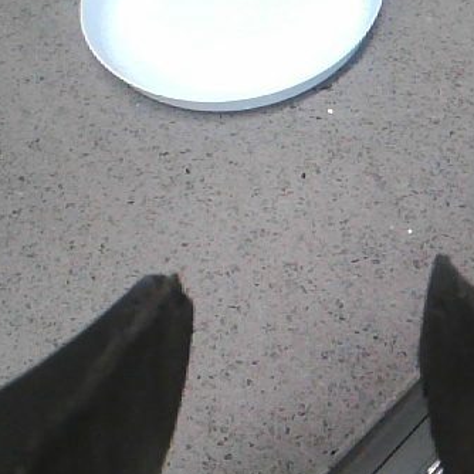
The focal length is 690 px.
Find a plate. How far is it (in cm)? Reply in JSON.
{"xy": [230, 2], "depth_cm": 43.5}
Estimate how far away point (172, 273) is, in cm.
33.4
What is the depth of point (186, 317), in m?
0.119
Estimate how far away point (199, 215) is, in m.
0.352
